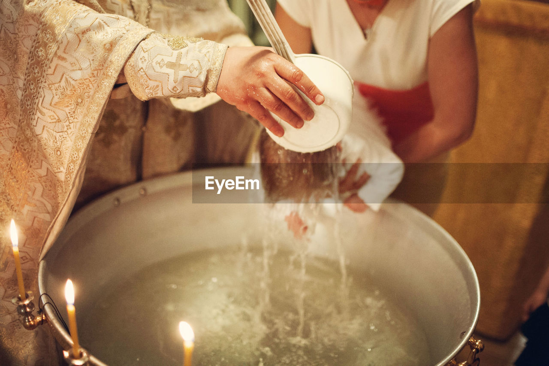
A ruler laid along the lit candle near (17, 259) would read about 11.0 cm.
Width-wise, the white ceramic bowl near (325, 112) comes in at 12.5 cm.
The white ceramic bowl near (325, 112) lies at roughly 78.7 cm from the camera.
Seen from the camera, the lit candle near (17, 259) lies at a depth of 80.5 cm.
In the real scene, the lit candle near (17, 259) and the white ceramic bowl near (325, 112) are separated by 46.0 cm, point to point.
